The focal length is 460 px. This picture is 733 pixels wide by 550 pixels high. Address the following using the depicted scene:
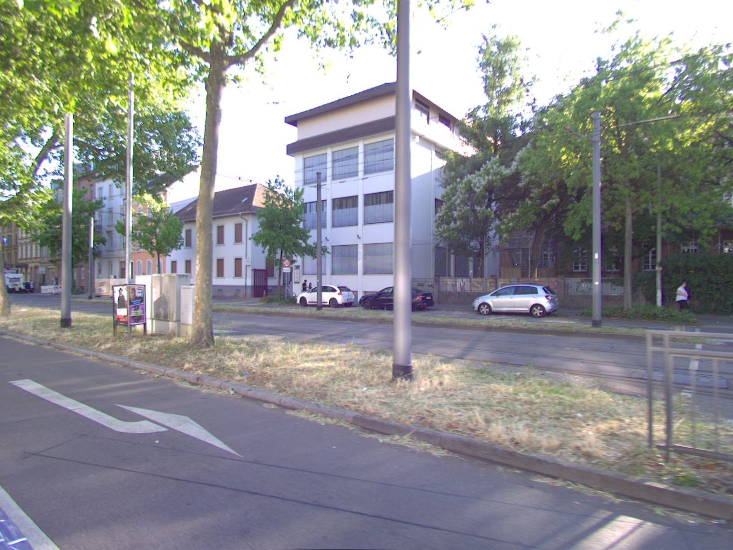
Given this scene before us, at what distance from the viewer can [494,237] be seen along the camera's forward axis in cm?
2965

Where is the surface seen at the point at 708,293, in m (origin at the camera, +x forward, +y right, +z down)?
(22.93, 16.45, 0.87)

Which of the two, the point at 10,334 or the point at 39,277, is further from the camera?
the point at 39,277

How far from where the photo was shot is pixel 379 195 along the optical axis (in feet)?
112

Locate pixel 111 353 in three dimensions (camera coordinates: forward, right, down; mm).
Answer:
(8419, -4838, 1436)

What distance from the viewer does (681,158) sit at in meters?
21.1

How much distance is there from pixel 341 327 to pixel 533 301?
34.4 ft

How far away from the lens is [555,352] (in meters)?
10.5

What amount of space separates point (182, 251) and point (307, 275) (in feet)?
61.1

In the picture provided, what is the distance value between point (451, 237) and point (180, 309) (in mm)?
21079

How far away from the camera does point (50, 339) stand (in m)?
10.6

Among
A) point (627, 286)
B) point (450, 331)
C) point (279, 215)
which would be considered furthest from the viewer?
point (279, 215)

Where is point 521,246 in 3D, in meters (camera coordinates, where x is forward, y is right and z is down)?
(46.69, 15.43, -2.81)

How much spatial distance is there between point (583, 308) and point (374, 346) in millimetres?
18695

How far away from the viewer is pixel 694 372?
8.26 metres

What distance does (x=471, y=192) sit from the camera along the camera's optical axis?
1085 inches

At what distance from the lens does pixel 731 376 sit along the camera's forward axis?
7829mm

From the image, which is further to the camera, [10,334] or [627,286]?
[627,286]

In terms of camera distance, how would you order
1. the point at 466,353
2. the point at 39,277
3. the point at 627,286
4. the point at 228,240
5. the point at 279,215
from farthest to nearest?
the point at 39,277 > the point at 228,240 > the point at 279,215 > the point at 627,286 > the point at 466,353

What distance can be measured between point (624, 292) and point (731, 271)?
452 cm

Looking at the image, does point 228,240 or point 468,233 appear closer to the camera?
point 468,233

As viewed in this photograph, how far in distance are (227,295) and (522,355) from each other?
38067mm

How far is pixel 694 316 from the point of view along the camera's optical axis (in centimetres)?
1944
